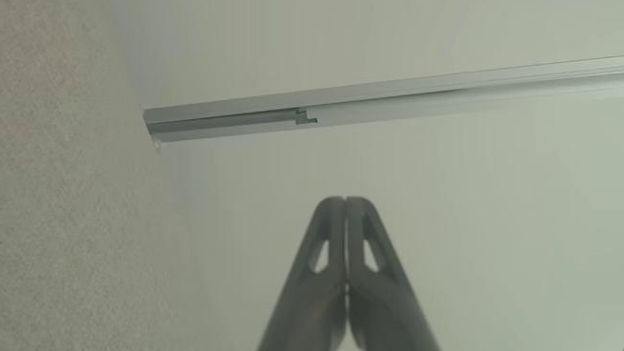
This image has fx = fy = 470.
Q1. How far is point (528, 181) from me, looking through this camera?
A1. Roughly 82.5 centimetres.

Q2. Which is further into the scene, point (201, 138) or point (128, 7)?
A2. My answer is point (201, 138).

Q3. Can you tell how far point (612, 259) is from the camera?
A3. 93.6 centimetres from the camera.

